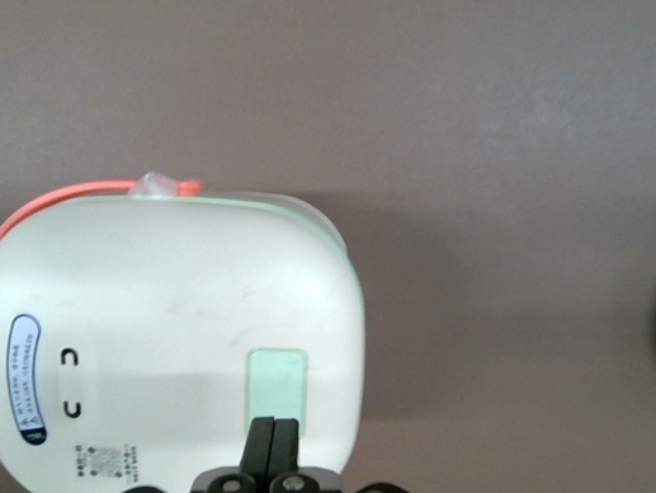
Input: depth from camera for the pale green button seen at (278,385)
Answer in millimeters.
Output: About 217 millimeters.
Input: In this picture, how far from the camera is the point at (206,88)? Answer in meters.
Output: I'd estimate 0.374 meters.
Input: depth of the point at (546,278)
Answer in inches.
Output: The depth is 15.5 inches.
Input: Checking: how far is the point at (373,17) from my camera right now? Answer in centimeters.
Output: Looks like 36.5 centimeters.
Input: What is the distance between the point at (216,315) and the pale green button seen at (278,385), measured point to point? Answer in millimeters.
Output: 42 millimeters or so.
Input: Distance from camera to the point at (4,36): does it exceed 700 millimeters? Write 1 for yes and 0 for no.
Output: 0
